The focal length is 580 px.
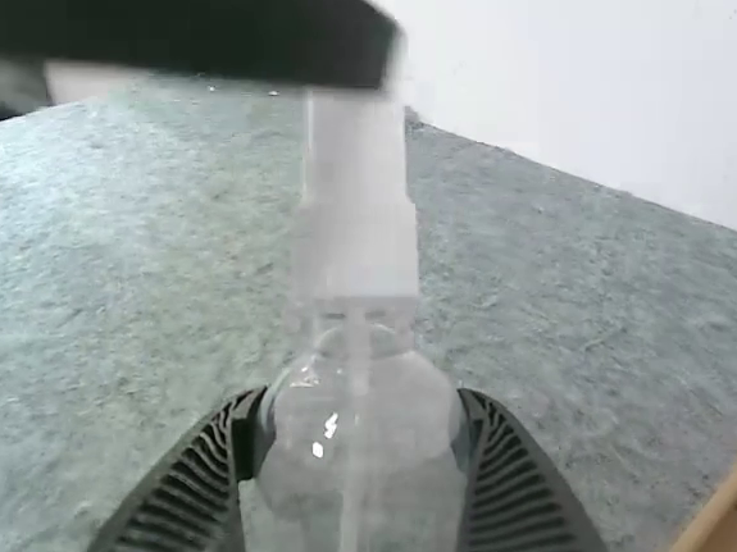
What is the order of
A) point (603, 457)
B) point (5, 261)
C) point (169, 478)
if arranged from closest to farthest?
point (169, 478), point (603, 457), point (5, 261)

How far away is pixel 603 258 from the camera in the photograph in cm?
33.7

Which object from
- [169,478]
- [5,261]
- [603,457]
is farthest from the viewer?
[5,261]

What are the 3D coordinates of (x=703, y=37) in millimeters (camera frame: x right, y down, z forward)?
(202, -144, 346)

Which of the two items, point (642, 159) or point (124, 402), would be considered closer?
point (124, 402)

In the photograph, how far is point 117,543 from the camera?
81mm

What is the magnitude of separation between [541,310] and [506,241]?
60 millimetres

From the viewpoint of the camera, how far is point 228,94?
1.600 ft

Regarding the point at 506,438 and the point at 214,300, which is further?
the point at 214,300

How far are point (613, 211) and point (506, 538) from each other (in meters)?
0.34

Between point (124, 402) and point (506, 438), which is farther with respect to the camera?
point (124, 402)

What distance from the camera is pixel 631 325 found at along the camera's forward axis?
293 mm

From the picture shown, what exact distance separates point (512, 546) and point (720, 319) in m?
0.27

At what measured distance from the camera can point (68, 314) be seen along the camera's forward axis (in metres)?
0.30

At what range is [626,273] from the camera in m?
0.33

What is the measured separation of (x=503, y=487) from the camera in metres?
0.09

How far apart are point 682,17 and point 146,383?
366 millimetres

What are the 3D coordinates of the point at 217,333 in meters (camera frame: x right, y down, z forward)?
(-0.075, 0.029, 0.290)

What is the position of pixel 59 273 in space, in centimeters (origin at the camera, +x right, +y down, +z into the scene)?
(-17.0, -0.1, 32.5)

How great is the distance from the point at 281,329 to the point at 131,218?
13.8 cm

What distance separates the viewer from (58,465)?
0.24 metres

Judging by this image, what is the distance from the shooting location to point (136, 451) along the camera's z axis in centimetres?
24.2

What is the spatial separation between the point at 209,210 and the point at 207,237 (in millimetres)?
27
